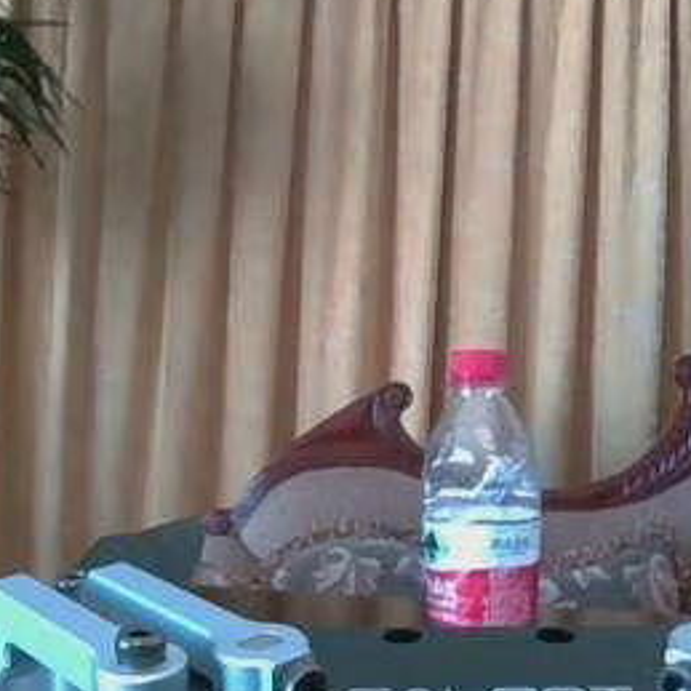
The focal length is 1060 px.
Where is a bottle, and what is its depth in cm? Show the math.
Position in the image: (481, 497)
Edge pixels: (422, 489), (540, 489)
Size in pixels = 540 - 422 = 118 px
Physical size: about 6.3 cm
Distance = focal length * physical size / size in pixels = 1060 * 6.3 / 118 = 56.6 cm
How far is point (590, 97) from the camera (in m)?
2.554
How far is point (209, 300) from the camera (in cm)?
258.0
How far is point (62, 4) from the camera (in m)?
2.579
